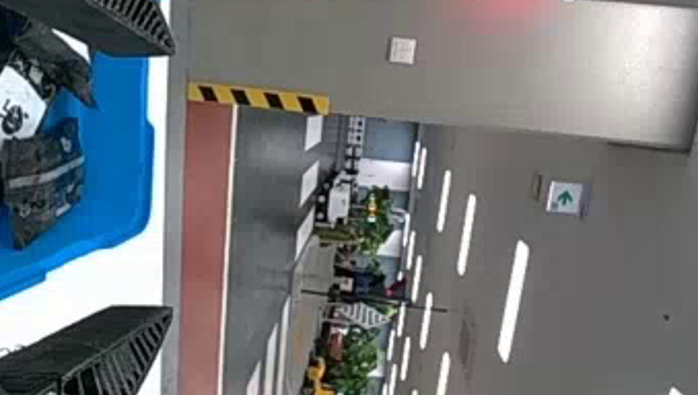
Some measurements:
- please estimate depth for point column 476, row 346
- roughly 5.948 m
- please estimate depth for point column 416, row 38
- roughly 2.308 m
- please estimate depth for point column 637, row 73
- roughly 2.270 m
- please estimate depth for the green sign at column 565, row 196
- roughly 3.366 m
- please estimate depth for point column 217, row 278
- roughly 3.484 m
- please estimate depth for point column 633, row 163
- roughly 2.831 m
